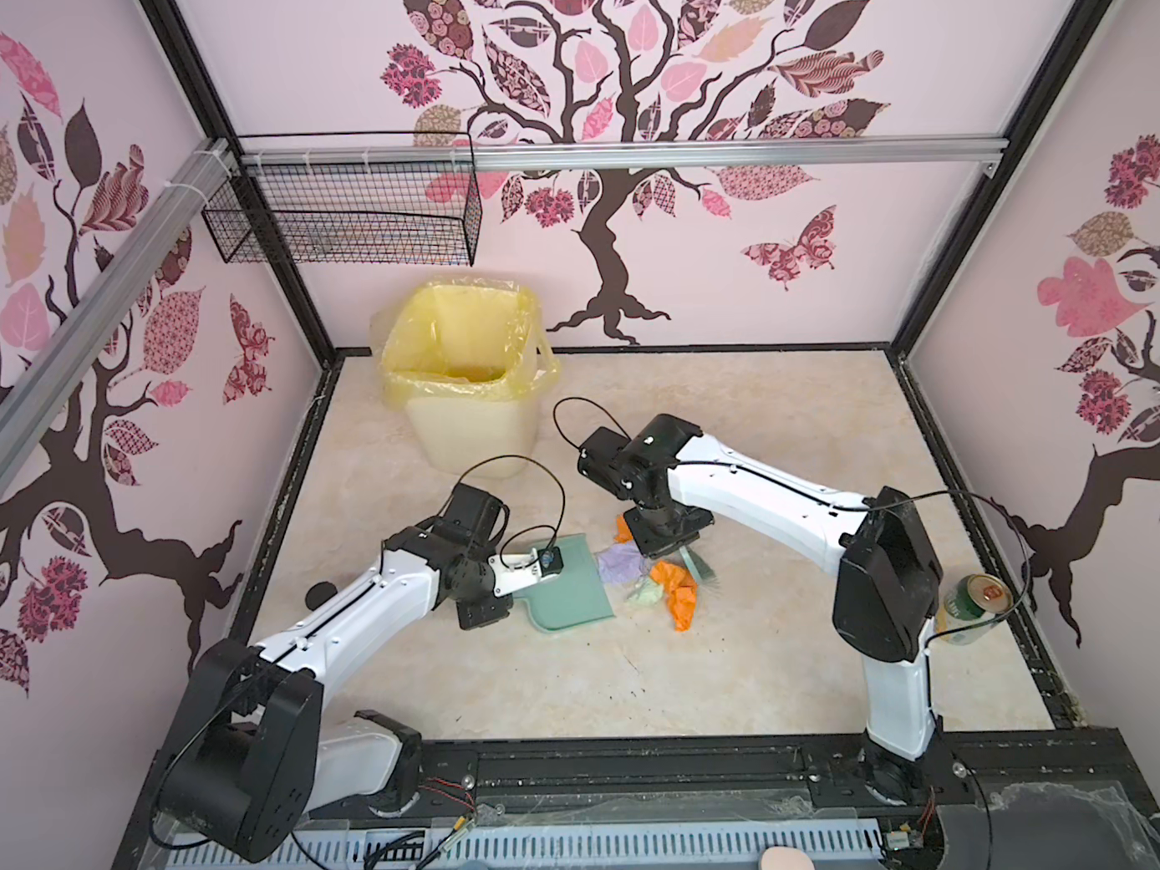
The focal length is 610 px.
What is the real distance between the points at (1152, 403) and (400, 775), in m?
0.97
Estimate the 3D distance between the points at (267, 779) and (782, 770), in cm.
62.1
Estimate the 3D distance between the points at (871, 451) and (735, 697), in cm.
50.6
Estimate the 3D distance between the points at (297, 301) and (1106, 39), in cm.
129.0
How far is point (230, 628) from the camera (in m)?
0.93
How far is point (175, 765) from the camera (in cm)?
42.4
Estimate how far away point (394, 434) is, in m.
1.10
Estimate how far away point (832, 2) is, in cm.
80.1
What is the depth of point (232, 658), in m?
0.44
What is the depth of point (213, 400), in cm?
94.3
